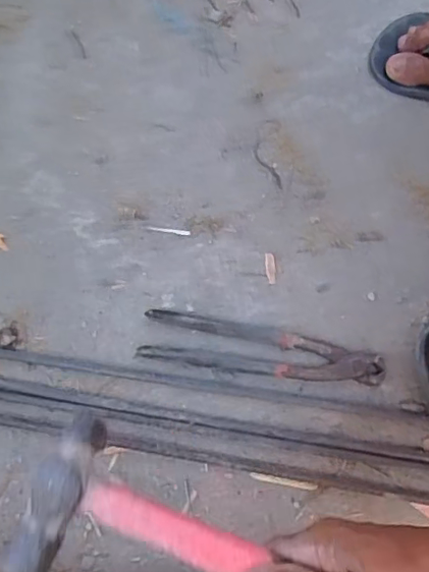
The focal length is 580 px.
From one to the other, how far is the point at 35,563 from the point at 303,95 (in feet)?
1.61

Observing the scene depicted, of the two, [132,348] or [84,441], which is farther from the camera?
[132,348]

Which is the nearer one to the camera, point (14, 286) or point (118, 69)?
point (14, 286)

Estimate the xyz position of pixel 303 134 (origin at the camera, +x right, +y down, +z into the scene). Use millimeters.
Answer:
(93, -160, 597)

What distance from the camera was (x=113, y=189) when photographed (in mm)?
579

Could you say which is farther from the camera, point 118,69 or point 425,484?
point 118,69

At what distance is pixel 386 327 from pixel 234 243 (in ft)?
0.55

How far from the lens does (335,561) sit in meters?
0.30

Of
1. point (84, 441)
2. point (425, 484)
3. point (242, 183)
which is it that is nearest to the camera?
point (84, 441)

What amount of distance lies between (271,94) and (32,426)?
1.322 ft

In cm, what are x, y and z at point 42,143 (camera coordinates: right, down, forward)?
(-17.6, -14.7, 58.6)

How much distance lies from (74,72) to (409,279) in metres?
0.41

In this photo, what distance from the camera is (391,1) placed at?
0.64 m

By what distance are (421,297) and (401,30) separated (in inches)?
11.46

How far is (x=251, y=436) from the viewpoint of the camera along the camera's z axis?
52.2 cm

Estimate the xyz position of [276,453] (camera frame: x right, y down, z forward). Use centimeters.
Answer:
(5.6, 15.0, 53.0)

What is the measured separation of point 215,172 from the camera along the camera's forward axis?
0.59 metres

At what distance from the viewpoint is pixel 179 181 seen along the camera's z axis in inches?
23.06

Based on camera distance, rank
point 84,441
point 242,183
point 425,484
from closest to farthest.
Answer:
point 84,441, point 425,484, point 242,183

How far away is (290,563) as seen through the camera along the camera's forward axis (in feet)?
1.05

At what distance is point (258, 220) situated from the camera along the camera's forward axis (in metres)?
0.58

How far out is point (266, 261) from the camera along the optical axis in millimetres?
564

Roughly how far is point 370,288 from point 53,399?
313mm
